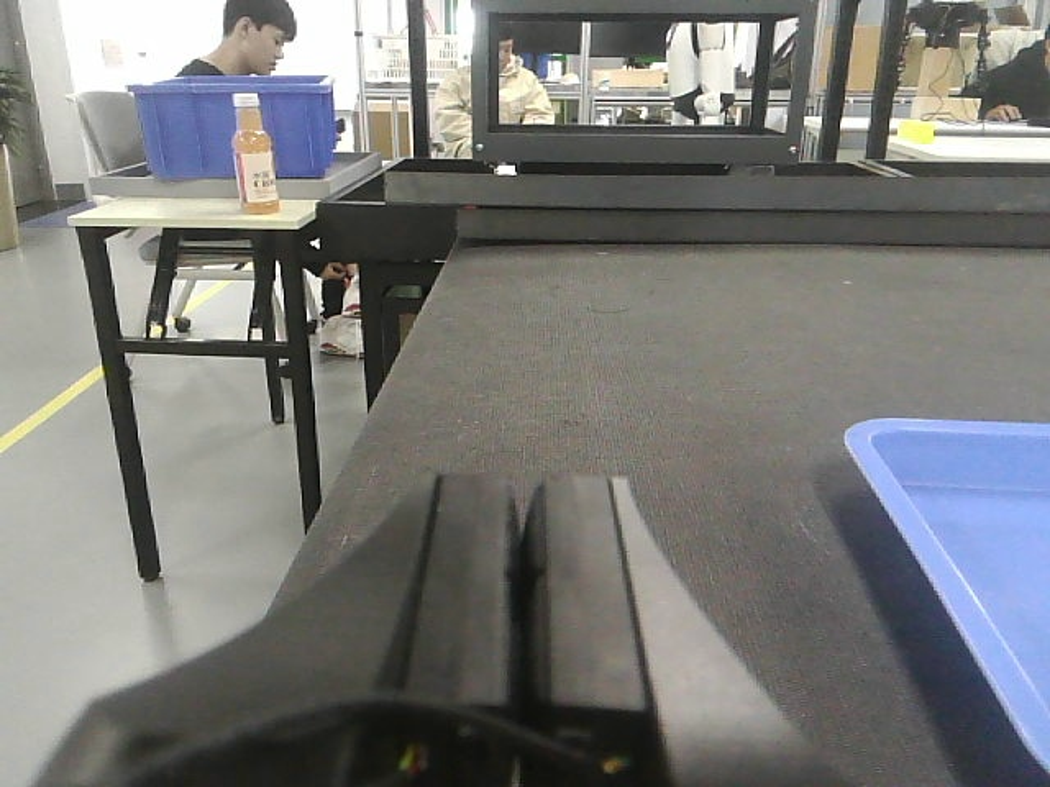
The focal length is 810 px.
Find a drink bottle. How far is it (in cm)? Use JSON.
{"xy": [251, 156], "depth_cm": 128.8}
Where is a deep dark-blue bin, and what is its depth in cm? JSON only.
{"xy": [232, 123], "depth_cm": 139.0}
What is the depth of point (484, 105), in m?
1.61
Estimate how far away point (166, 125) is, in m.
1.39
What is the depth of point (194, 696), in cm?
6.4
